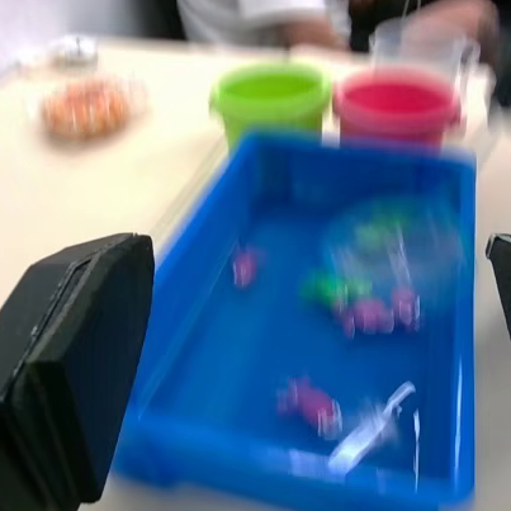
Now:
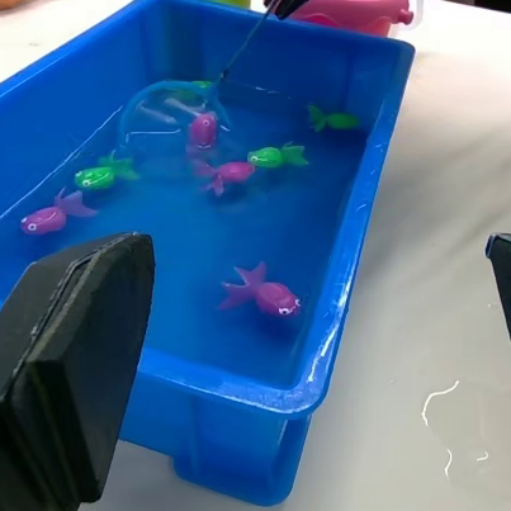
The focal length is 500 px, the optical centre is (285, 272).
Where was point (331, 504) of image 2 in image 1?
out of view
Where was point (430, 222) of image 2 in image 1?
hidden
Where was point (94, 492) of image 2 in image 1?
on the gripper
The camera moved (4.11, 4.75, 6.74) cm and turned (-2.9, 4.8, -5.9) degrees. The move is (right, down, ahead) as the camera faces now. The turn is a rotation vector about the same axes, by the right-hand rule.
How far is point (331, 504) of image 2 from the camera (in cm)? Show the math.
Same point in image 1: out of view, so can't triangulate
Estimated depth ~ 20.1 cm
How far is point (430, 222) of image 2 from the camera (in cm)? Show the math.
Same point in image 1: hidden, so can't triangulate
Estimated depth ~ 33.3 cm
